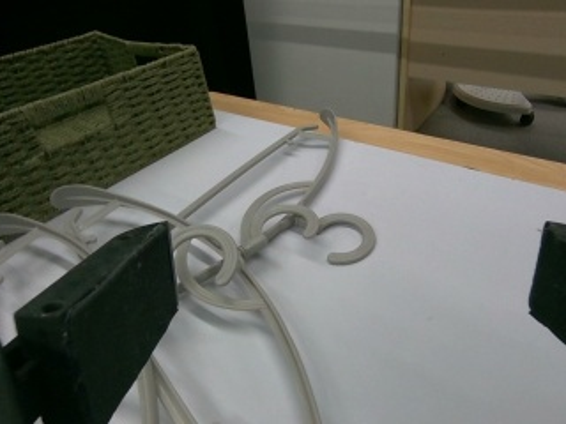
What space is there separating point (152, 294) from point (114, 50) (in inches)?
27.29

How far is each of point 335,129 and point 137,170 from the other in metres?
0.265

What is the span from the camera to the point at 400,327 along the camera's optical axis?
0.920ft

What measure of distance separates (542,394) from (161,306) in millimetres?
254

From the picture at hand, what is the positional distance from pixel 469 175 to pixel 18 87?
65.3 centimetres

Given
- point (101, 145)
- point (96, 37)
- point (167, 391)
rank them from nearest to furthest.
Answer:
point (167, 391), point (101, 145), point (96, 37)

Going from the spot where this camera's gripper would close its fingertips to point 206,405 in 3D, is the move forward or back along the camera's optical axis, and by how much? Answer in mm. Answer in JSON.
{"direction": "forward", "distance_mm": 147}

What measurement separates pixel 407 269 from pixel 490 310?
7.2 centimetres

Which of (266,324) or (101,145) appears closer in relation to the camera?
(266,324)

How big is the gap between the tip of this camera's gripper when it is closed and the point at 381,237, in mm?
258

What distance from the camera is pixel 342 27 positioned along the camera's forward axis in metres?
1.466

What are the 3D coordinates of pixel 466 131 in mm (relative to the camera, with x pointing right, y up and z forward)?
(821, 361, 1651)

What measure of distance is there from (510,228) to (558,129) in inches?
63.42

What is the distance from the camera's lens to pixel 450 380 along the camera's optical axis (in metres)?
0.243

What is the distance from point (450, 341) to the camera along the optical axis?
265mm

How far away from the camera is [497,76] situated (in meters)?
1.254

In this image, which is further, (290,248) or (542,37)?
(542,37)

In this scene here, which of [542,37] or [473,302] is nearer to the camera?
[473,302]

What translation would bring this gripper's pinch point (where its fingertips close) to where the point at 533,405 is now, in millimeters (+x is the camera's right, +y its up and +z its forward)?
(135, -113, 111)

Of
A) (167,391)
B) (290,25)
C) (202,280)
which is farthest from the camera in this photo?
(290,25)

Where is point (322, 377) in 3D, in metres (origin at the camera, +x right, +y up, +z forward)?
(0.028, -0.113, 0.260)

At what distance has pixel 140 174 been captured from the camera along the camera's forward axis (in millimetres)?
517

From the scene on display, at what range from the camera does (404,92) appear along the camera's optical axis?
1475 mm

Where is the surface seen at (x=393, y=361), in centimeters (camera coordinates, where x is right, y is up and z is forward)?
(7.7, -10.4, 26.1)

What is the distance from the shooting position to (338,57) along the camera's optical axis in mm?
1543

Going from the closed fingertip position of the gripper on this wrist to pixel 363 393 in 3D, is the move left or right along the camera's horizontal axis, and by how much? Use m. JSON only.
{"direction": "right", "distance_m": 0.034}

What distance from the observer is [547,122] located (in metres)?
1.615
